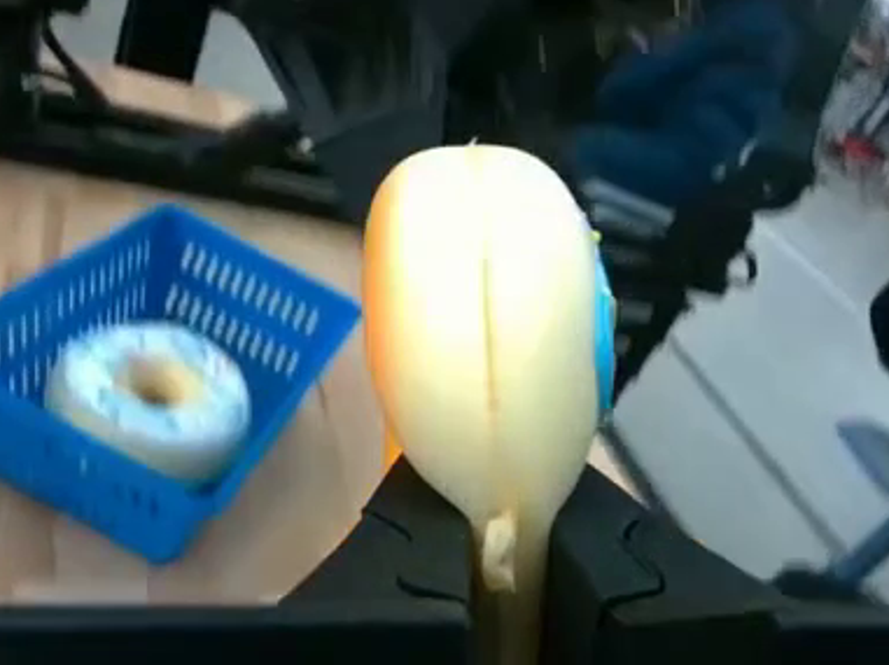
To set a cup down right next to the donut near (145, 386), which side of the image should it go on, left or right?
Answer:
left
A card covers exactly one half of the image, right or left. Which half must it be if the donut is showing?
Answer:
right
